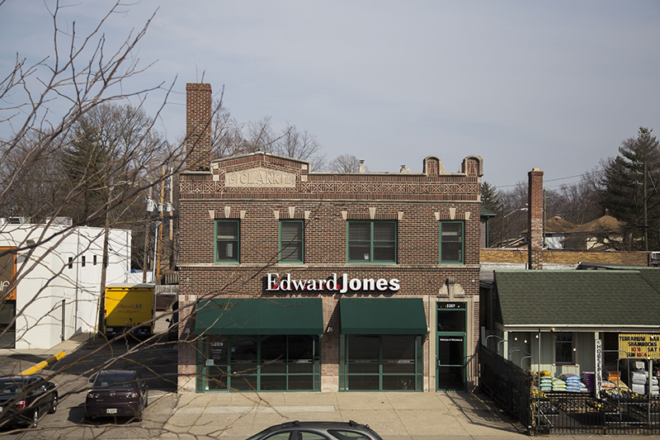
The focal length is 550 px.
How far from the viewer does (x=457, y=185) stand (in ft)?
69.5

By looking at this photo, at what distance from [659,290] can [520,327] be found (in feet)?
19.5

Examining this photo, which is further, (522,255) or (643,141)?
(643,141)

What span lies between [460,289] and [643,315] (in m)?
6.60

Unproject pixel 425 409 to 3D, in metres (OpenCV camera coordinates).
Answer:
(3.22, 6.41, 18.55)

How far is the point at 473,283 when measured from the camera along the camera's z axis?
21.1m

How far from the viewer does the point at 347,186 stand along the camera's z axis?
68.8 ft

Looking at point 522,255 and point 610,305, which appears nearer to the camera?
point 610,305

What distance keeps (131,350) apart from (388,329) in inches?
650

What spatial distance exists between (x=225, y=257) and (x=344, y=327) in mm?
5241

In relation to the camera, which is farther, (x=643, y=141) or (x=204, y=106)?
(x=643, y=141)

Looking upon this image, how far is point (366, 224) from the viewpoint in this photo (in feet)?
69.6

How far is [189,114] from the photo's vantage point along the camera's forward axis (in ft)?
69.3

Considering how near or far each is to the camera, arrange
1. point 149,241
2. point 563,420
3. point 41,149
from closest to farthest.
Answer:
point 41,149 < point 563,420 < point 149,241

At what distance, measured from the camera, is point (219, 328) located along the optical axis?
62.5ft

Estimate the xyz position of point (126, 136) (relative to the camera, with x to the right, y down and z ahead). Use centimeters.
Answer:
(-197, -81, 530)

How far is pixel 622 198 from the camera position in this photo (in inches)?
2247

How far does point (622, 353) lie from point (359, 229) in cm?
1056

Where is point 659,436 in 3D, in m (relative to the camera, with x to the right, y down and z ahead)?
(9.78, 6.41, 16.28)

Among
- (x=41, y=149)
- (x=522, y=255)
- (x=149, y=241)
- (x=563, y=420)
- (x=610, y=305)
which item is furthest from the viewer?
(x=149, y=241)

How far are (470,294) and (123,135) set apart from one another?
1751 centimetres

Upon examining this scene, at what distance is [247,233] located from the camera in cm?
2080

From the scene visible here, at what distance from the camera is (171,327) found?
12.4 ft
